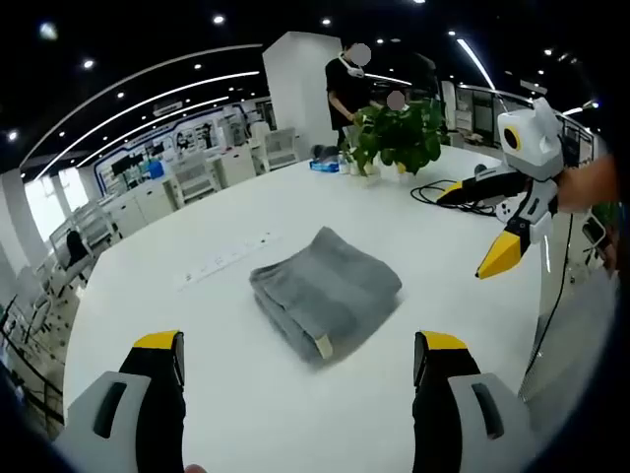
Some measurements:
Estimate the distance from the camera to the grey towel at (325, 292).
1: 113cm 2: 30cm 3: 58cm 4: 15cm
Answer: 2
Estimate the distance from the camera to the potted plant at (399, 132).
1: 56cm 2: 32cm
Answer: 1
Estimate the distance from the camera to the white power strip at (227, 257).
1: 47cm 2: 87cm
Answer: 1
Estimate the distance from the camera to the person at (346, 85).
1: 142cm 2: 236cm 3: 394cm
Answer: 1
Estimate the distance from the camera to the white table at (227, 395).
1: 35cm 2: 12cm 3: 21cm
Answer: 3
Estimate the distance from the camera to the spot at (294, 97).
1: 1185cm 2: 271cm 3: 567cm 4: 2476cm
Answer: 2
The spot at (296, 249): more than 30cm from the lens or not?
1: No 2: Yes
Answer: 2
